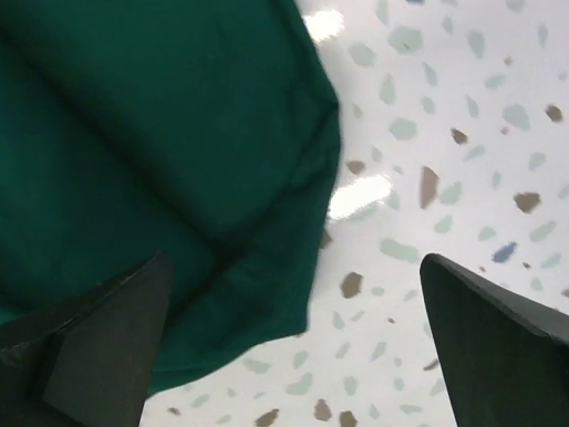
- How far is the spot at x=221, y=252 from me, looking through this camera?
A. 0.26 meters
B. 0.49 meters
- A
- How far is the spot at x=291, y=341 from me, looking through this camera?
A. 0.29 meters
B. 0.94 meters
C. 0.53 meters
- A
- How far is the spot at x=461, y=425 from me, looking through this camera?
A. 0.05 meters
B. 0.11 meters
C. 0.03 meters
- B
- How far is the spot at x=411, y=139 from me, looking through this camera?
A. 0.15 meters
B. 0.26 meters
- B
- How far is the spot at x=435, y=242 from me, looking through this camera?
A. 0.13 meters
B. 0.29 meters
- B
